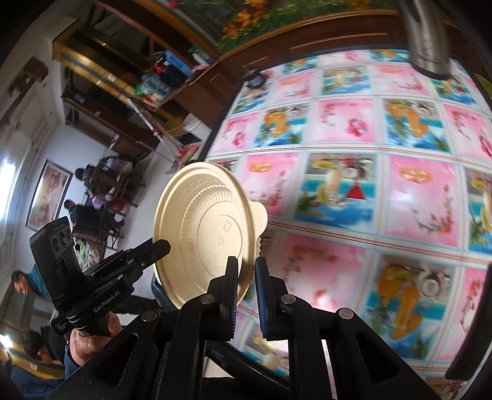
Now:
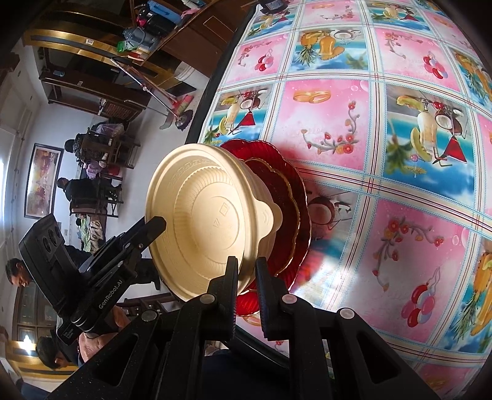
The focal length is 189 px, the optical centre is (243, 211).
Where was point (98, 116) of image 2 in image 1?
[109, 149]
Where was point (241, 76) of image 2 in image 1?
[223, 147]
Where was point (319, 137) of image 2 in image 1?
[259, 196]
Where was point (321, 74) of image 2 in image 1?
[269, 149]
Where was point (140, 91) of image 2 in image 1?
[150, 134]
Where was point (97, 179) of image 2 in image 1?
[101, 210]
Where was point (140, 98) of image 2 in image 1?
[151, 140]
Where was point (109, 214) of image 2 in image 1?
[109, 246]
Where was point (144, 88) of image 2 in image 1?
[155, 134]
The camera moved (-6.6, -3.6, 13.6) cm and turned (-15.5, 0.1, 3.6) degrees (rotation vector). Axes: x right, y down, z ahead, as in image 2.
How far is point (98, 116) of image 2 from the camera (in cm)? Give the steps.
Same point in image 1: (109, 149)
Lens distortion: too large to triangulate
Depth ~ 311.4 cm
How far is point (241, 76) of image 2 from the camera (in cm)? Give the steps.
Same point in image 1: (223, 147)
Lens distortion: too large to triangulate
Depth ~ 29.6 cm
